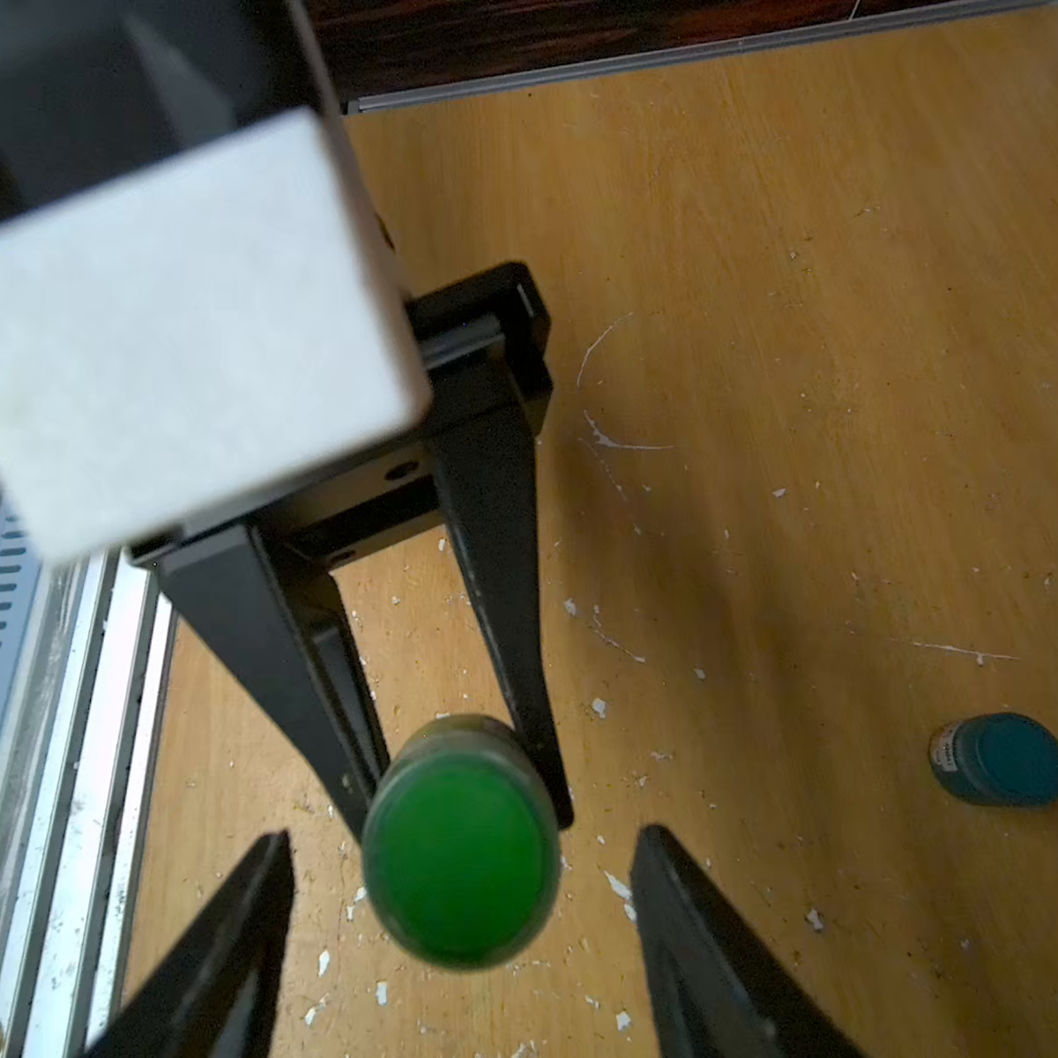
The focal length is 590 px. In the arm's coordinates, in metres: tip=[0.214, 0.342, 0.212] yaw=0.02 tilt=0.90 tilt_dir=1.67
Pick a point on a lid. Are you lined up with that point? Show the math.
Lid: at (460, 865)
Where the gripper would land, going straight down: (449, 862)
Offset right in the picture ≈ 0.002 m
Offset up in the picture ≈ 0.000 m
Picture right, in the arm's axes = (cos(yaw), sin(yaw)) = (cos(0.02), sin(0.02)) = (1.000, 0.020)
Picture up, in the arm's axes = (-sin(yaw), cos(yaw)) = (-0.020, 1.000)
Move = offset right * picture right + offset up * picture up = 0.002 * (1.000, 0.020) + 0.000 * (-0.020, 1.000) = (0.002, 0.000) m
Target = tip + move = (0.214, 0.342) + (0.002, 0.000) = (0.216, 0.342) m
Distance to move = sqrt(0.002^2 + 0.000^2) = 0.002 m
Lined up (within 0.02 m)? 0.002 < 0.02, so yes
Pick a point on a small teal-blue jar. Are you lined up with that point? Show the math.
Small teal-blue jar: at (1001, 761)
Where the gripper would land, going straight down: (449, 862)
Offset right in the picture ≈ 0.206 m
Offset up in the picture ≈ 0.027 m
Picture right, in the arm's axes = (cos(yaw), sin(yaw)) = (cos(0.02), sin(0.02)) = (1.000, 0.020)
Picture up, in the arm's axes = (-sin(yaw), cos(yaw)) = (-0.020, 1.000)
Move = offset right * picture right + offset up * picture up = 0.206 * (1.000, 0.020) + 0.027 * (-0.020, 1.000) = (0.205, 0.031) m
Target = tip + move = (0.214, 0.342) + (0.205, 0.031) = (0.419, 0.373) m
Distance to move = sqrt(0.205^2 + 0.031^2) = 0.207 m
Lined up (within 0.02 m)? 0.207 >= 0.02, so no
